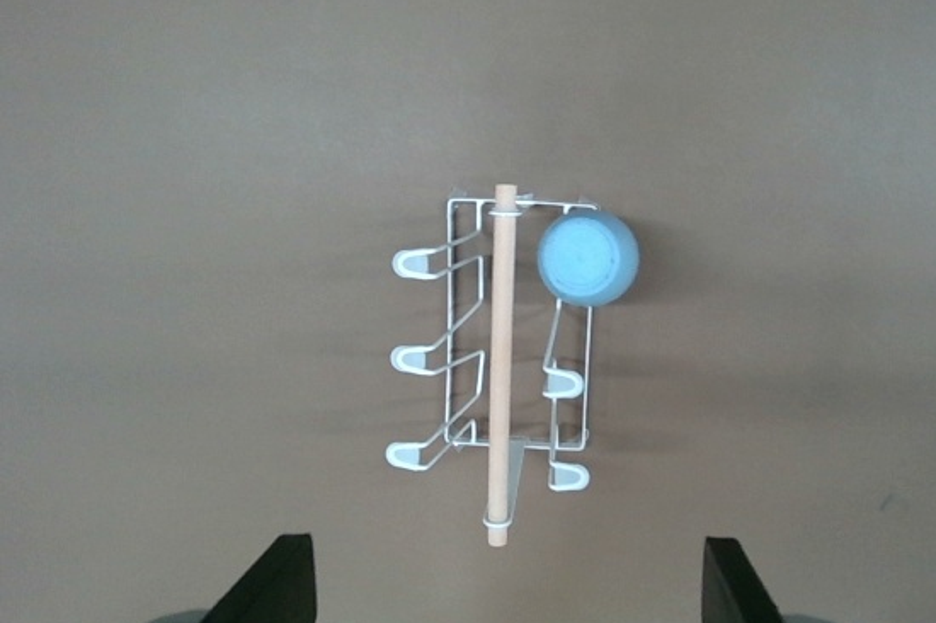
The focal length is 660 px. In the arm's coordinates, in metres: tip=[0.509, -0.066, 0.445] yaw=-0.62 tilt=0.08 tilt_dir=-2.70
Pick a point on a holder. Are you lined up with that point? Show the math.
Holder: at (564, 383)
Going straight down, the gripper lands at: (558, 317)
Error right in the picture: about 0.008 m
Error up in the picture: about -0.024 m
Picture right, in the arm's axes = (cos(yaw), sin(yaw)) = (cos(-0.62), sin(-0.62)) = (0.814, -0.581)
Picture up, in the arm's axes = (-sin(yaw), cos(yaw)) = (0.581, 0.814)
Move = error right * picture right + error up * picture up = 0.008 * (0.814, -0.581) + (-0.024) * (0.581, 0.814) = (-0.007, -0.024) m
Goal = tip + move = (0.509, -0.066) + (-0.007, -0.024) = (0.502, -0.090) m
Distance to move = sqrt((-0.007)^2 + (-0.024)^2) = 0.025 m
Lined up (within 0.02 m)? 0.025 >= 0.02, so no
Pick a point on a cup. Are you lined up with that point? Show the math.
Cup: at (589, 257)
Going straight down, the gripper lands at: (558, 317)
Error right in the picture: about 0.026 m
Error up in the picture: about 0.063 m
Picture right, in the arm's axes = (cos(yaw), sin(yaw)) = (cos(-0.62), sin(-0.62)) = (0.814, -0.581)
Picture up, in the arm's axes = (-sin(yaw), cos(yaw)) = (0.581, 0.814)
Move = error right * picture right + error up * picture up = 0.026 * (0.814, -0.581) + 0.063 * (0.581, 0.814) = (0.058, 0.036) m
Goal = tip + move = (0.509, -0.066) + (0.058, 0.036) = (0.567, -0.030) m
Distance to move = sqrt(0.058^2 + 0.036^2) = 0.068 m
Lined up (within 0.02 m)? 0.068 >= 0.02, so no
